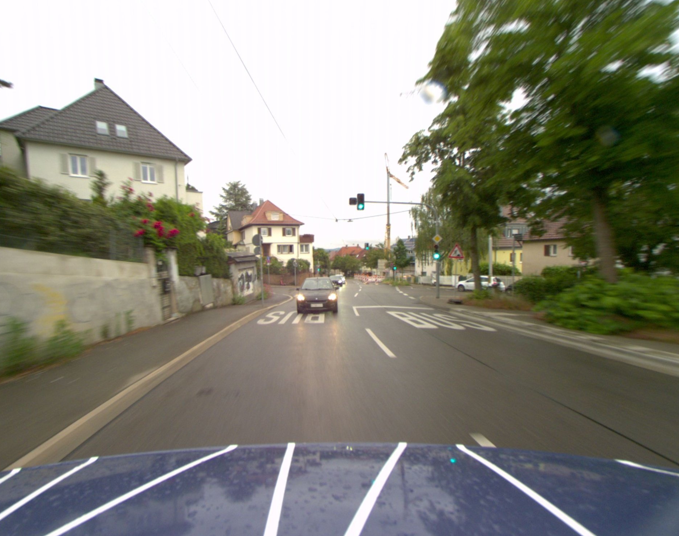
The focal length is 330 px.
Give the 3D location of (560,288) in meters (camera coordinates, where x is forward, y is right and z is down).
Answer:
(17.12, 10.09, 1.01)

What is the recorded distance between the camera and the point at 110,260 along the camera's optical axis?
7.50 metres

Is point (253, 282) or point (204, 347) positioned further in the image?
point (253, 282)

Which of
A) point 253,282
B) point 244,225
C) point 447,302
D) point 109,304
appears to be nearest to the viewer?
point 109,304

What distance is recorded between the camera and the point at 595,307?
353 inches

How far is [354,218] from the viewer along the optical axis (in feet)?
96.2

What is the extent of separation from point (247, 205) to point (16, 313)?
63475 millimetres

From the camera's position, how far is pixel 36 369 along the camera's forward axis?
4470 millimetres

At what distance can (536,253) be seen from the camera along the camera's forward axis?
3526 cm

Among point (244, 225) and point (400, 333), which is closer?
point (400, 333)

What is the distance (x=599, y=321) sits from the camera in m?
8.66

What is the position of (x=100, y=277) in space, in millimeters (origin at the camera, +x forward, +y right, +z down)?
(6796, -5490, 219)

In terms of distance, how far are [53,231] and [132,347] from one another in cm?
289

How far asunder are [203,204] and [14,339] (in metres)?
23.9

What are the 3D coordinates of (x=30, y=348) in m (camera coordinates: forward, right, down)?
(4.61, -5.02, 1.30)

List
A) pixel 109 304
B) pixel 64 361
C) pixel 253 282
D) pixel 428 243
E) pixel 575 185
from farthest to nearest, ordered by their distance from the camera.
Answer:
pixel 428 243 > pixel 253 282 > pixel 575 185 > pixel 109 304 > pixel 64 361

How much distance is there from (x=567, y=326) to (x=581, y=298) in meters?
0.77

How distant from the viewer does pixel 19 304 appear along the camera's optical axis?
15.2 ft

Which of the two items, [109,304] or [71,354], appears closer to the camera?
[71,354]

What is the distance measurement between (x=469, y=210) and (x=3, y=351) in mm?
16643

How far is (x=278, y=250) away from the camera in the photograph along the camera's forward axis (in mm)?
52268

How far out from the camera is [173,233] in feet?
30.4

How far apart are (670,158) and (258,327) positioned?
1148 centimetres
